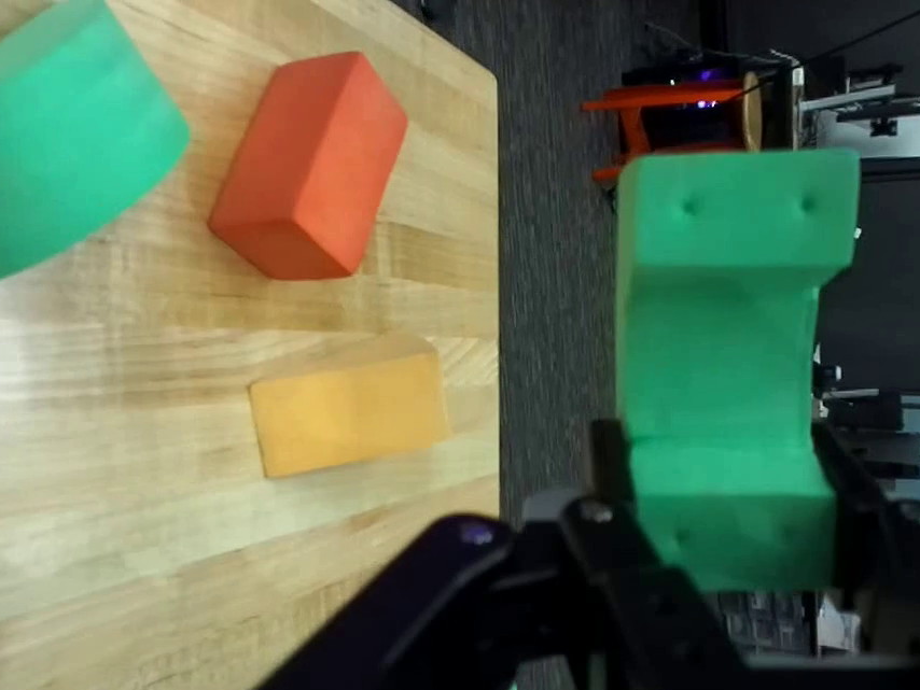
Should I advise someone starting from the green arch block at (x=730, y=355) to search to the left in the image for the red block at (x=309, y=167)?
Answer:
Yes
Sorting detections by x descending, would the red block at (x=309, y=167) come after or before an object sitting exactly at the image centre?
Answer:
After
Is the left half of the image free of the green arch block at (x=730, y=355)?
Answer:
Yes
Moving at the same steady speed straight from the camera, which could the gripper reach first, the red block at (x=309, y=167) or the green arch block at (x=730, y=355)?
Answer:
The green arch block
